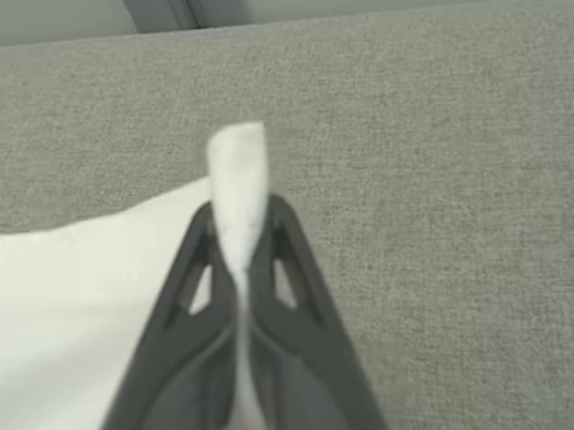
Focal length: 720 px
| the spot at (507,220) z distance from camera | 221 mm |
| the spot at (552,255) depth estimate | 213 mm |
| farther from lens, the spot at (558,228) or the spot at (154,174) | The spot at (154,174) |
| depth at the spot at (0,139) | 280 mm |
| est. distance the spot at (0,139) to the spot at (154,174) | 74 mm |
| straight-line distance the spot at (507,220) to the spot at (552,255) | 16 mm |
